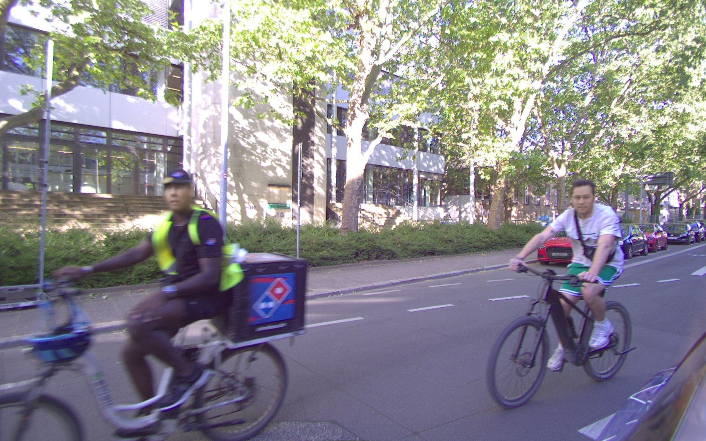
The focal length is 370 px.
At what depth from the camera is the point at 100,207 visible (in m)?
13.2

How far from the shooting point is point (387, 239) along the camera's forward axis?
11.9m

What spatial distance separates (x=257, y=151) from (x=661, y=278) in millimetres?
15401

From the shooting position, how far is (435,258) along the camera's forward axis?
12.9m

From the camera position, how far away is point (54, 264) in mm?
6434

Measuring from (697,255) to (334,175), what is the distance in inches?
680

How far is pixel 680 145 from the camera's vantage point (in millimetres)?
27293

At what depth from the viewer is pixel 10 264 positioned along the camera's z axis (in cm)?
596

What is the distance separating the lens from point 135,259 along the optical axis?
7.51 ft

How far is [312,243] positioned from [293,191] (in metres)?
8.77

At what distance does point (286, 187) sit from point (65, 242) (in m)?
11.8

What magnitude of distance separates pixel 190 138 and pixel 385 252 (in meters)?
10.5

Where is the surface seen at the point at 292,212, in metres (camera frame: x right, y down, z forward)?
(-2.83, -0.20, 18.59)

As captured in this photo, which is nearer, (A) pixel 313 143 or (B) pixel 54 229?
(B) pixel 54 229

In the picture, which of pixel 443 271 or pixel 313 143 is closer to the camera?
pixel 443 271

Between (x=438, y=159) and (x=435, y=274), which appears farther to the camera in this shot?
(x=438, y=159)

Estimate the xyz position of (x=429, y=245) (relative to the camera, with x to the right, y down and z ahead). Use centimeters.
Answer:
(288, 100, 1300)

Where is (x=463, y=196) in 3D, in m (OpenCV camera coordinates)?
(13.64, -2.31, 43.43)

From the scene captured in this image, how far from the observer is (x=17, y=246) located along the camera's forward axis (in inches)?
260

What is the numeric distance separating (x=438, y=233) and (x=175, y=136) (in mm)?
14654

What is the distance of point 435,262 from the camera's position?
11.7 meters

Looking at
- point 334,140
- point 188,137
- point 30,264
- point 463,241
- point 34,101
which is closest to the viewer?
point 30,264

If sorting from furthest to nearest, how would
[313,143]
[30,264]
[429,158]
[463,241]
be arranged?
[429,158] > [313,143] > [463,241] > [30,264]
